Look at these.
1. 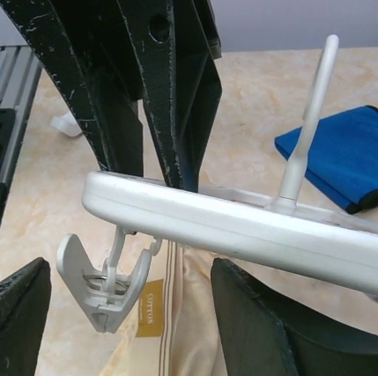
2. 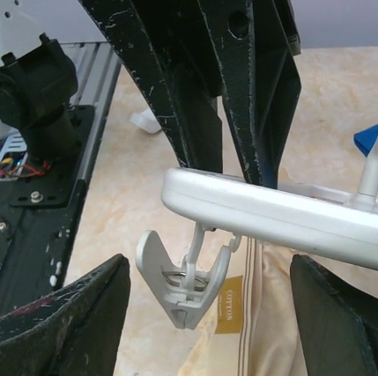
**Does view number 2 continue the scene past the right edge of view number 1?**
no

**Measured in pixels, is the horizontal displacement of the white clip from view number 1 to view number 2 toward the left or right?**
right

